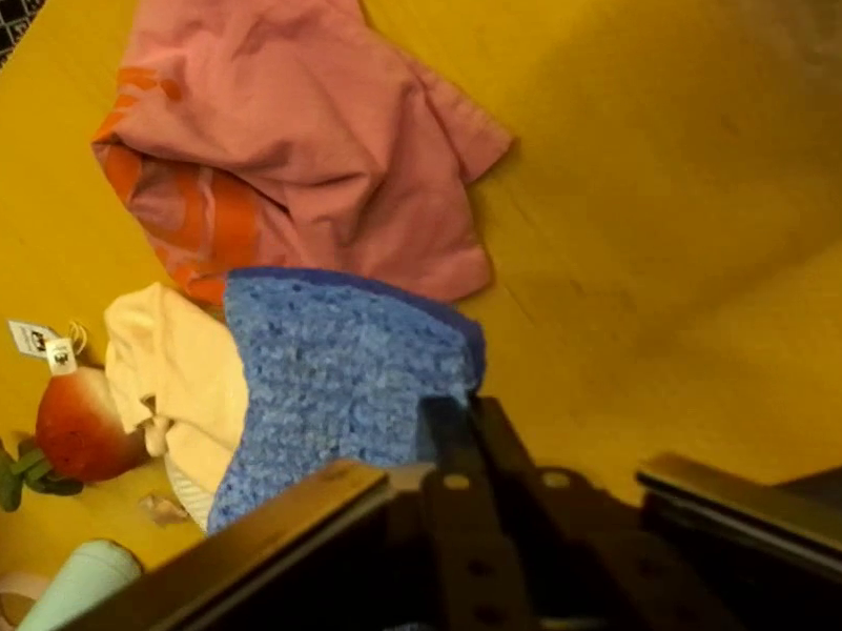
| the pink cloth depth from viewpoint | 343 mm. |
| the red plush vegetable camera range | 538 mm. |
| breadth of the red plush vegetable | 59 mm. |
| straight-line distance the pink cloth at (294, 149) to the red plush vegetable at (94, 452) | 290 mm. |
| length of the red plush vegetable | 84 mm. |
